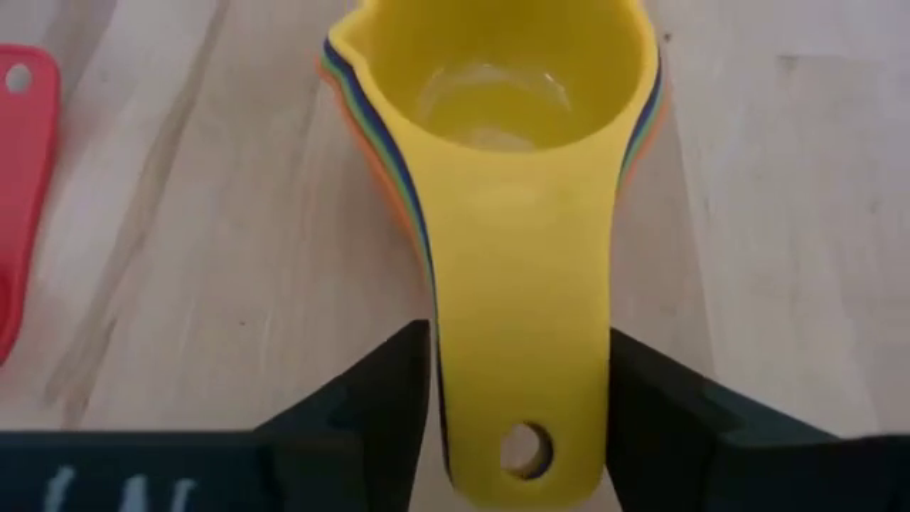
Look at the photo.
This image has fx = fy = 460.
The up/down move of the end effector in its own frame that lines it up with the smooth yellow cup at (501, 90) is 5.5 centimeters up.
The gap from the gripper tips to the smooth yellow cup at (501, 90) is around 7.7 centimeters.
